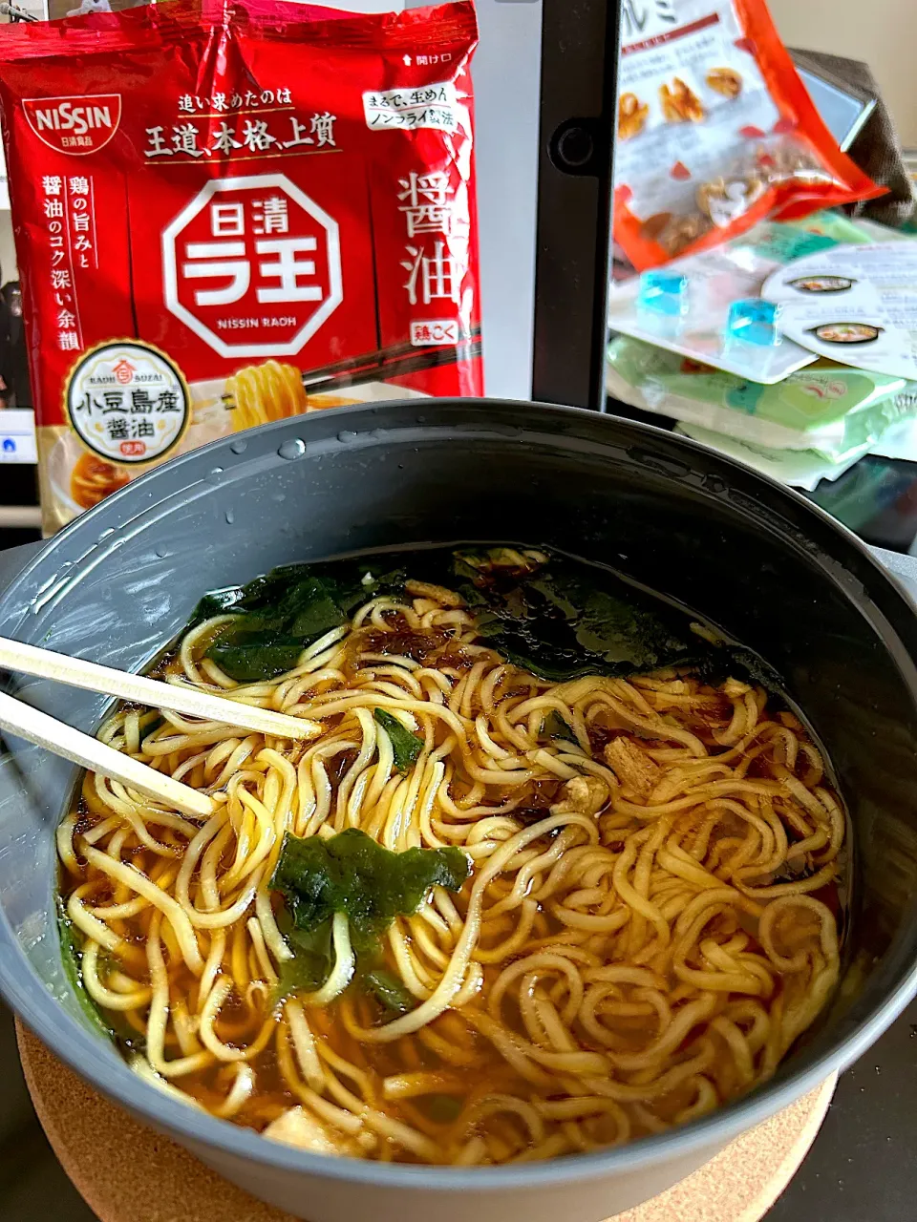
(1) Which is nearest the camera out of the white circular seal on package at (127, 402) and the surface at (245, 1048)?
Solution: The surface at (245, 1048)
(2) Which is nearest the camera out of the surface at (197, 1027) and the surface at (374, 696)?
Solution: The surface at (197, 1027)
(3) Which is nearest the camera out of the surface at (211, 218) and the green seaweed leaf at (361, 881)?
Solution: The green seaweed leaf at (361, 881)
